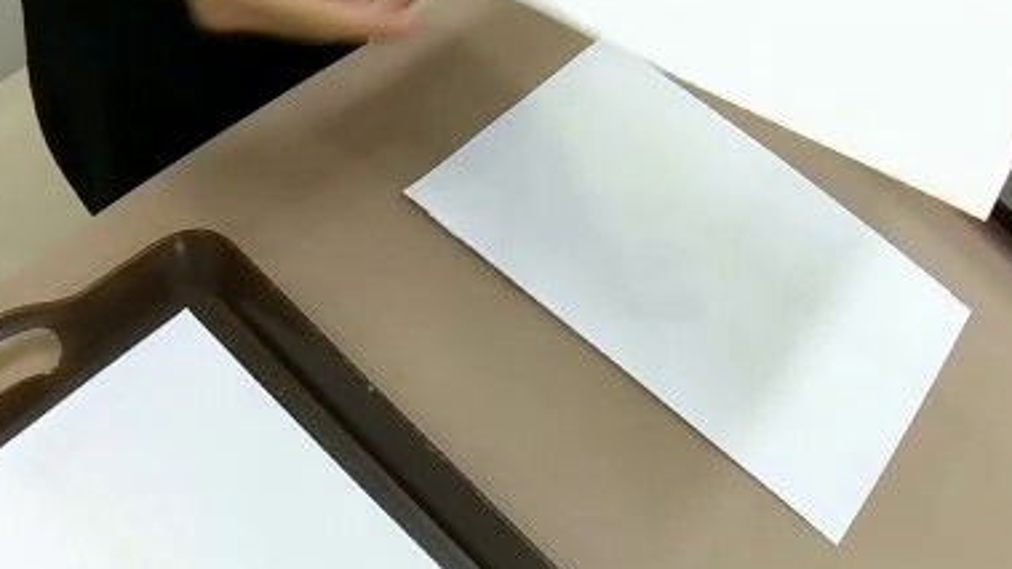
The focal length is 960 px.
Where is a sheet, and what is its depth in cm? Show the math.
Position in the image: (660, 233)
Edge pixels: (512, 110), (907, 429)
Apparent span = √((907 - 512)² + (429 - 110)²) = 508 px
Actual span ≈ 31.4 cm
Depth = focal length · actual span / apparent span = 960 · 31.4 / 508 = 59.3 cm
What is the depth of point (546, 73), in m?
0.618
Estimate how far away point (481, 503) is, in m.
0.442
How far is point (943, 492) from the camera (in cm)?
51.1
